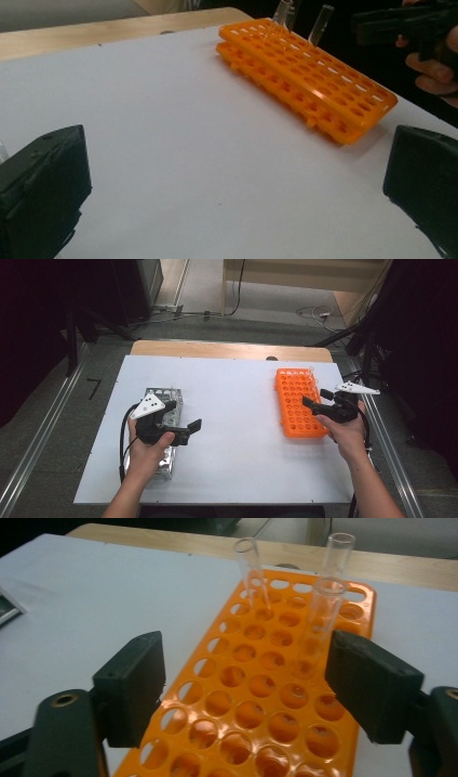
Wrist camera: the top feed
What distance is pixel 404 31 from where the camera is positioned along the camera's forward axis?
1.128ft

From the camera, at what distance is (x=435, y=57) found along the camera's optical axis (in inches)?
14.35

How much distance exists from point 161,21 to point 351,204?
44.7 cm

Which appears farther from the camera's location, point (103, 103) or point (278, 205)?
point (103, 103)

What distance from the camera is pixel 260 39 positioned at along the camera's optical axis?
17.62 inches

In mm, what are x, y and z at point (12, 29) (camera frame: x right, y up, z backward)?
(-1130, 523, -1477)

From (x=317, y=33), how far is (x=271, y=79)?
3.64 inches

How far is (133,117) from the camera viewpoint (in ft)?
1.046

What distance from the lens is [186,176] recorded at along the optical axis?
281mm

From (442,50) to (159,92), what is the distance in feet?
1.067

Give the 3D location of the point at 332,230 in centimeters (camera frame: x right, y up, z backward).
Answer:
(9.5, -9.4, -28.5)

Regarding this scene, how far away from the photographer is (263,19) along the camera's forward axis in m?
0.507

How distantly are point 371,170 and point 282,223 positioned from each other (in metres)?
0.156

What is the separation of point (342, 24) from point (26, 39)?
3.261 ft

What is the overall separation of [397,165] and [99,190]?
22.2 cm

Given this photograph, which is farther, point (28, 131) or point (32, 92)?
point (32, 92)

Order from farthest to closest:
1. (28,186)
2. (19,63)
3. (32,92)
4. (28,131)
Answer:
(19,63), (32,92), (28,131), (28,186)

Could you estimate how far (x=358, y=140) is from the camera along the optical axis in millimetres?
410

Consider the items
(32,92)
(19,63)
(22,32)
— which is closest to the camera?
(32,92)

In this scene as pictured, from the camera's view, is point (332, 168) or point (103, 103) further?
point (332, 168)

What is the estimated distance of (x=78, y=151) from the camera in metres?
0.078

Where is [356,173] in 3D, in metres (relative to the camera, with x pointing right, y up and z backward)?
(0.145, -0.051, -0.356)

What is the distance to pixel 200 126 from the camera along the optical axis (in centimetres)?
33.9
